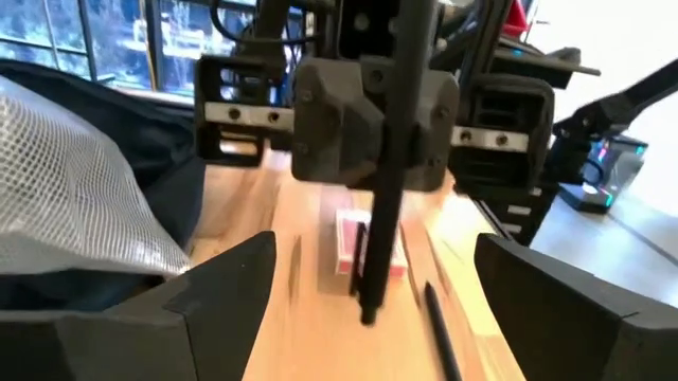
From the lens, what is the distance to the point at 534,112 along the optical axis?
0.601 feet

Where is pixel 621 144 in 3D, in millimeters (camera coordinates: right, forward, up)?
(1997, 2425, 353)

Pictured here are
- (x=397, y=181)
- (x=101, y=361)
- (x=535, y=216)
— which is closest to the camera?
(x=101, y=361)

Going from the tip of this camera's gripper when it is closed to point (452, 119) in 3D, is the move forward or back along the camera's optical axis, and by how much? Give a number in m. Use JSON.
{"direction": "forward", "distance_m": 0.060}

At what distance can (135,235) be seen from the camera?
21.9 cm

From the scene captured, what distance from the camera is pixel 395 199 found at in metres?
0.112

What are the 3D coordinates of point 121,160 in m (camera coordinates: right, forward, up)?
(-0.168, 0.259, 0.026)

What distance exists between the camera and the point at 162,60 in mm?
3031

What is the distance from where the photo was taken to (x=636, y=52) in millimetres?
2318

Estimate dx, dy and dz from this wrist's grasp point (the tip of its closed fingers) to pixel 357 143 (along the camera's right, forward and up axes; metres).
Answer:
(-0.005, 0.007, 0.036)

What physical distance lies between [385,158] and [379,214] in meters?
0.019

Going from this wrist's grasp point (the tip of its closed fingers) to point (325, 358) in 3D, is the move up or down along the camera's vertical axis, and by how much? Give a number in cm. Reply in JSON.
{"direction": "down", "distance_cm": 9.7}

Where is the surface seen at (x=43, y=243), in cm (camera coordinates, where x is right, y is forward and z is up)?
(-15.0, 17.1, -2.5)

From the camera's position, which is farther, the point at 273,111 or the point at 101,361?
the point at 273,111

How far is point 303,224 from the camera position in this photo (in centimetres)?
38.5

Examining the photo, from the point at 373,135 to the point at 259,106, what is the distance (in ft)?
0.325

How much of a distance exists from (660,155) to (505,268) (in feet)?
10.810

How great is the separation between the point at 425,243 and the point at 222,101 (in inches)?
11.17

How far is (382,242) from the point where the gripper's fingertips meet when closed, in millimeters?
8

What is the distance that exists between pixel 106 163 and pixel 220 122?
0.107 m

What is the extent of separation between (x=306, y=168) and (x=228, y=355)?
4.19 inches

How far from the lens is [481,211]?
490 mm

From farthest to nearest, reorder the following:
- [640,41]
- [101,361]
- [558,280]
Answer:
[640,41] → [558,280] → [101,361]

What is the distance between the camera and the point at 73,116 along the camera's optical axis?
225 mm

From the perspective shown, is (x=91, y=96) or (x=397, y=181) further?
(x=91, y=96)

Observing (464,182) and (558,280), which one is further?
(464,182)

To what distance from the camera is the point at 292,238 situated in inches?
14.16
